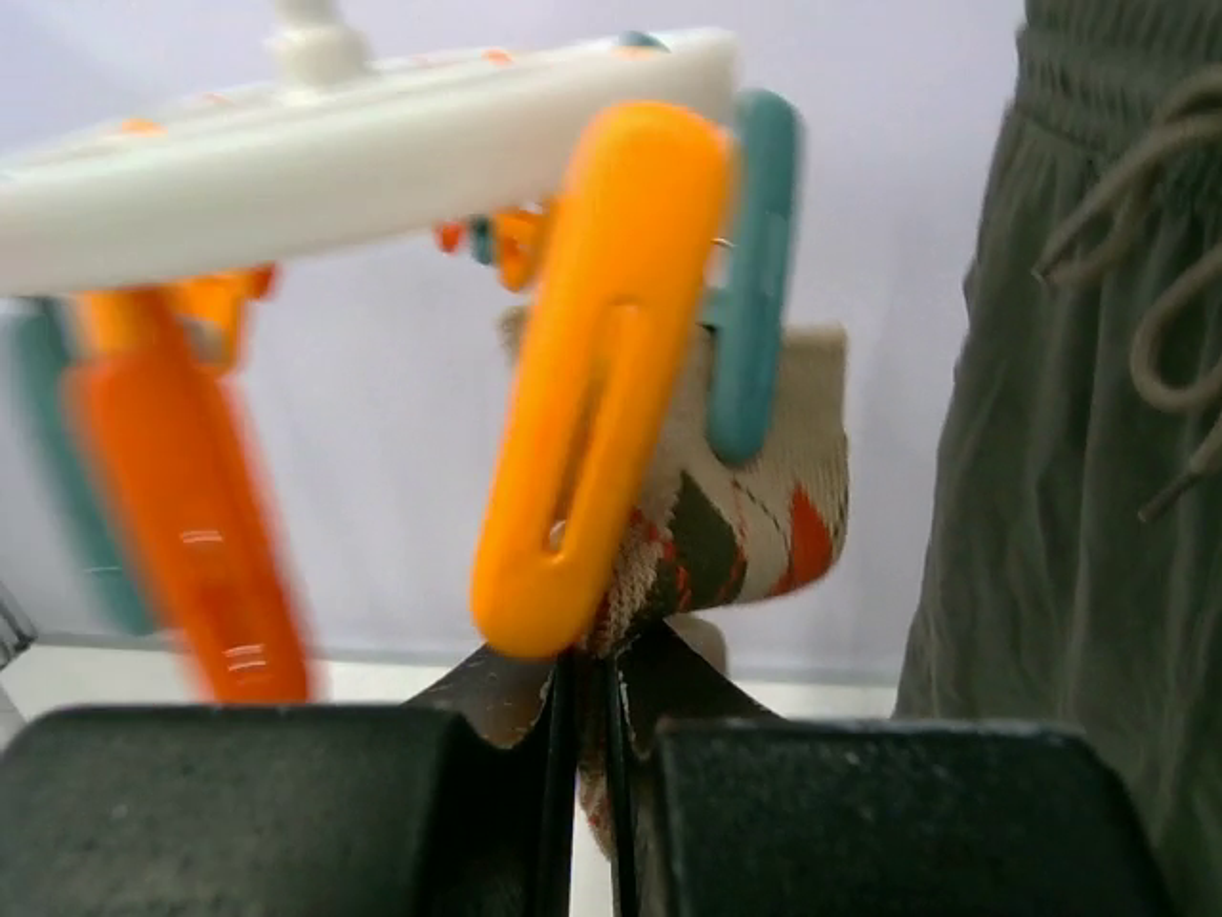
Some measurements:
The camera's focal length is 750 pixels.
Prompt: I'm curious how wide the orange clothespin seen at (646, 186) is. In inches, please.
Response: 0.6 in.

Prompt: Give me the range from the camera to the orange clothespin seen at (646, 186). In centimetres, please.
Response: 6.6 cm.

